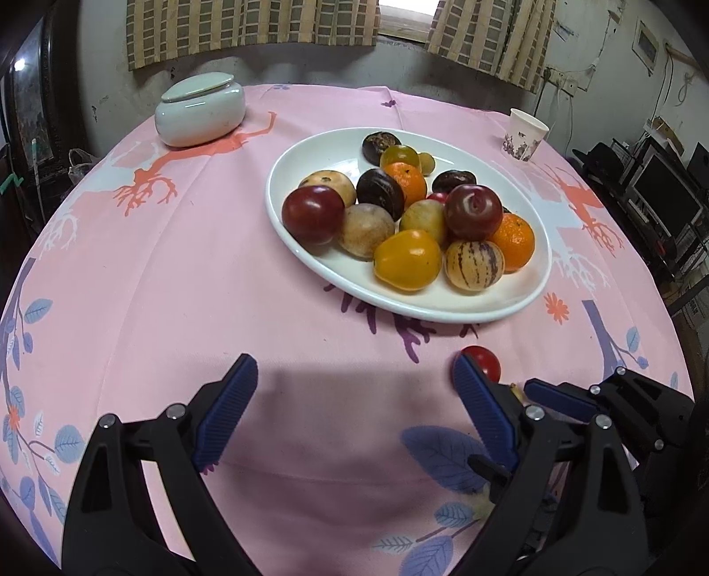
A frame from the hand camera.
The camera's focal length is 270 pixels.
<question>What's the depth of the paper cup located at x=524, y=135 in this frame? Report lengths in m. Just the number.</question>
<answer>0.33</answer>
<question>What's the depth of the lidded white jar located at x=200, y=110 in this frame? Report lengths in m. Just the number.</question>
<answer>0.25</answer>
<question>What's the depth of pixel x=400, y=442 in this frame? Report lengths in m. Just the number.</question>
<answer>0.13</answer>
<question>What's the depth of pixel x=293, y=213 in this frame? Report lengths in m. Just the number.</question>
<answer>0.15</answer>
